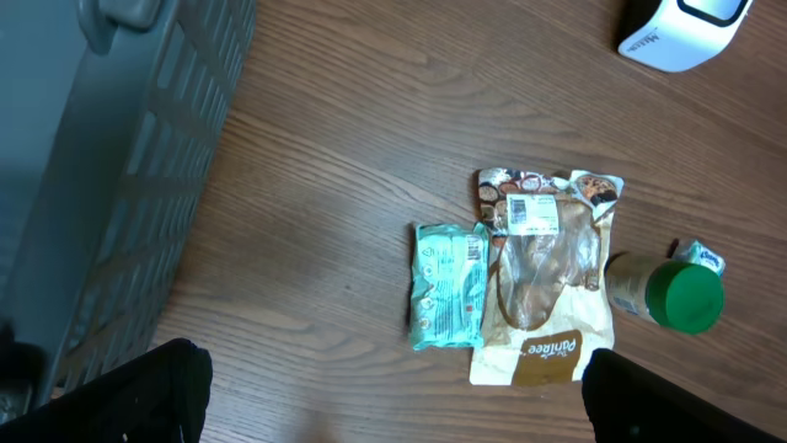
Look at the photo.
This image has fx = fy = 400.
For someone opposite the camera, to bring the jar at [665, 289] closer to the pale green packet at [451, 247], should I say move it to your right or left? -> right
If the right half of the photo were blacked out, could you still see the jar at [665, 289]? -> no
